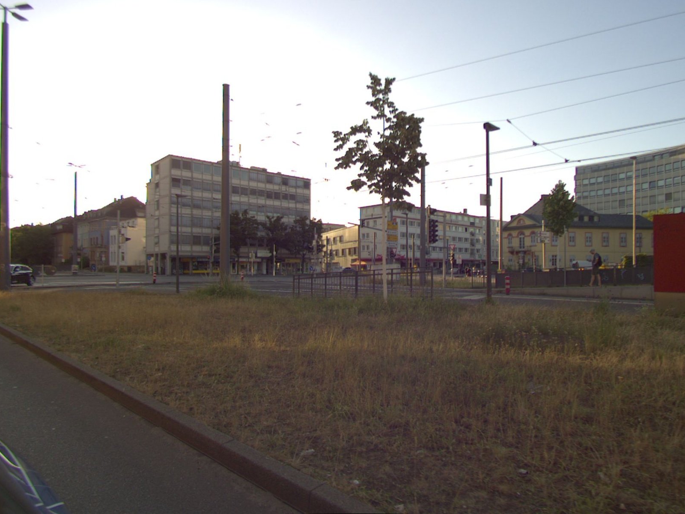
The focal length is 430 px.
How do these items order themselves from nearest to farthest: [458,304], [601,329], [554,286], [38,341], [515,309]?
1. [601,329]
2. [38,341]
3. [515,309]
4. [458,304]
5. [554,286]

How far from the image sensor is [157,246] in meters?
75.6

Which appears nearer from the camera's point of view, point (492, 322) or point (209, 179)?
point (492, 322)

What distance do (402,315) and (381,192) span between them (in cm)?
344

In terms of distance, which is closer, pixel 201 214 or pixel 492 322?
pixel 492 322

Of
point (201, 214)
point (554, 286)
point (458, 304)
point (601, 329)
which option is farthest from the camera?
point (201, 214)

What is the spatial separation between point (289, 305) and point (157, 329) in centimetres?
396

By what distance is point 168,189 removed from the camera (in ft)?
236

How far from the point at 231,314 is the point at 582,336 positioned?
8789 millimetres

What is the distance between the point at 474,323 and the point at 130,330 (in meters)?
7.39

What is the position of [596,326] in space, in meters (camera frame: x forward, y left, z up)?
(7.45, -4.53, -1.19)

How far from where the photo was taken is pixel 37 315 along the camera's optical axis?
1177 centimetres

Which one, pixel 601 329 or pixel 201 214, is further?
pixel 201 214

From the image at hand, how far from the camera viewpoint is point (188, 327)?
9.78 metres

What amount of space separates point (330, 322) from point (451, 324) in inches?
106

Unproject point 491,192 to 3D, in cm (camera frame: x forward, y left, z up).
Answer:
(1088, -385, 162)

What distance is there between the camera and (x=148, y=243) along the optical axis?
79138mm

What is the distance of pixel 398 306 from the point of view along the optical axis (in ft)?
34.6

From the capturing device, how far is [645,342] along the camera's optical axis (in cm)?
594

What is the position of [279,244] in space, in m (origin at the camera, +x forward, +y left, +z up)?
(79.79, 11.56, 2.32)

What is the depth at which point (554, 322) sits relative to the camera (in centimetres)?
793

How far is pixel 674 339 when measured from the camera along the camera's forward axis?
634 cm

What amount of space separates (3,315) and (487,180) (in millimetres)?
13033
